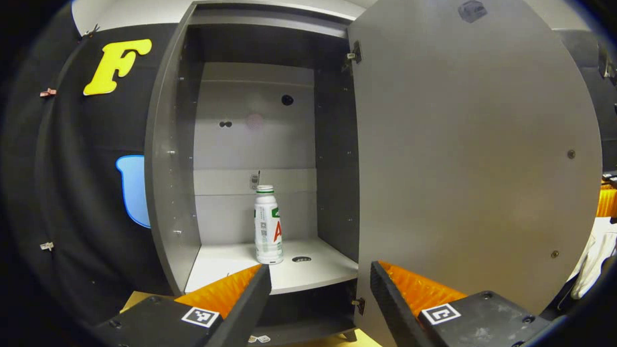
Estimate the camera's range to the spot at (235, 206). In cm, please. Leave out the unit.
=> 56.0
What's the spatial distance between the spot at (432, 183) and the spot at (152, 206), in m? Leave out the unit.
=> 0.377
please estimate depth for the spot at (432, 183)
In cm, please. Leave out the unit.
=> 22.8
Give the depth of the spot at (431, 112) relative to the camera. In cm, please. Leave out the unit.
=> 21.9
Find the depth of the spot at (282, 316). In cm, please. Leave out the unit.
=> 44.4
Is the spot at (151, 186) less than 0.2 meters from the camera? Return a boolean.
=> False
